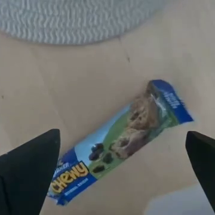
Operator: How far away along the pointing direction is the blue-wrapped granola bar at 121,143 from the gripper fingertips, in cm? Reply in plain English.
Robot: The forward offset of the blue-wrapped granola bar at 121,143 from the gripper's fingertips along the gripper's axis is 2.7 cm.
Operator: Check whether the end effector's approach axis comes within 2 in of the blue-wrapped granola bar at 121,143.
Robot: yes
